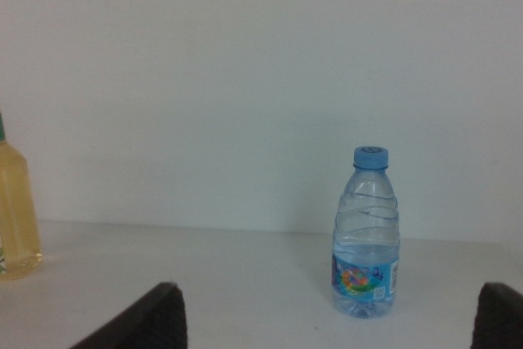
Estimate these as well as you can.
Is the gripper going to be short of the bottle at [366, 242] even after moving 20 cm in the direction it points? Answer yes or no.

Yes.

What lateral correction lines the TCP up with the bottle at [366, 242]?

1.9 in right.

